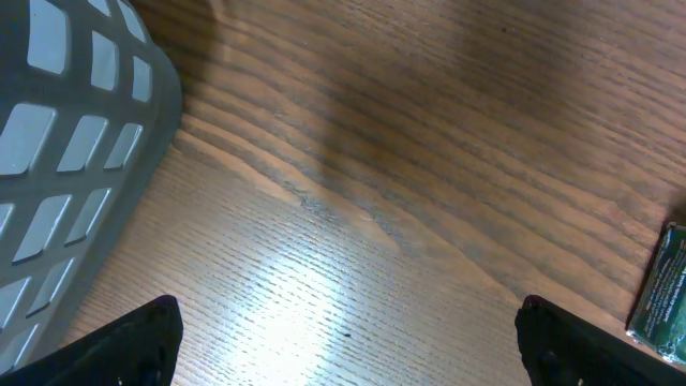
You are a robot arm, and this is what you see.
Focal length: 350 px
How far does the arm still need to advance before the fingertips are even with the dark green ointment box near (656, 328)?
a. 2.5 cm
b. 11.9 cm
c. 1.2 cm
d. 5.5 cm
d. 5.5 cm
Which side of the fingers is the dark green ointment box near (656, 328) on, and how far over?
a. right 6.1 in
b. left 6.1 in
a. right 6.1 in
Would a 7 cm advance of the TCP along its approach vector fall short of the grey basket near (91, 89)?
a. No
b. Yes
a. No
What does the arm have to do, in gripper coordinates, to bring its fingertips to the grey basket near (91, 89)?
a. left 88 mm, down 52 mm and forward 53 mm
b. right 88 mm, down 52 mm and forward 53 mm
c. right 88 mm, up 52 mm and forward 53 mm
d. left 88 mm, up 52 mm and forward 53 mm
d. left 88 mm, up 52 mm and forward 53 mm
